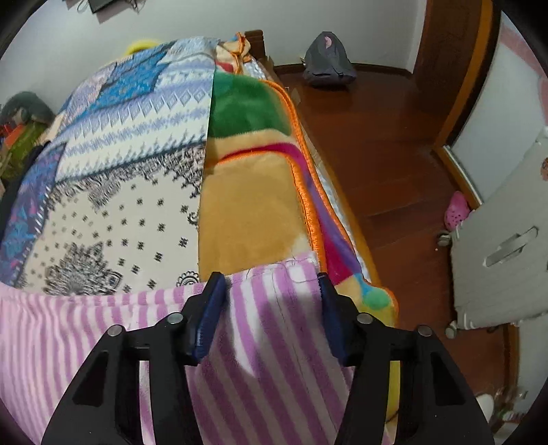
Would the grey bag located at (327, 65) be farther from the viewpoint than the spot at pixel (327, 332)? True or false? true
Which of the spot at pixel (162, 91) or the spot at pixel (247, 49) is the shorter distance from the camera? spot at pixel (162, 91)
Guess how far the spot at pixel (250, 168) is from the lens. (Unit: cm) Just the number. 18.1
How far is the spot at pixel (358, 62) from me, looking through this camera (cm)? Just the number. 120.2
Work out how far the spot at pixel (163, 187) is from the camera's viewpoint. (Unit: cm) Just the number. 16.8
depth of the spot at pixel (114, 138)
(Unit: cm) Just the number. 19.4
